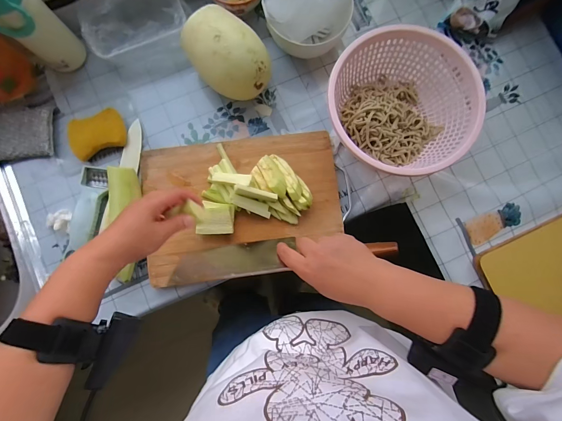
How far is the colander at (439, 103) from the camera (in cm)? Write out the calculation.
Edges: (327, 100), (486, 100)
True span ≈ 27.3 cm
Span in the image = 486 - 327 = 159 px
Focal length ≈ 280 px
Depth = focal length × true span / span in the image = 280 × 27.3 / 159 = 48.1 cm
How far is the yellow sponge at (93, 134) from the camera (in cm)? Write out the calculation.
Edges: (69, 144), (125, 125)
True span ≈ 10.5 cm
Span in the image = √((125 - 69)² + (144 - 125)²) = 59 px
Depth = focal length × true span / span in the image = 280 × 10.5 / 59 = 49.8 cm
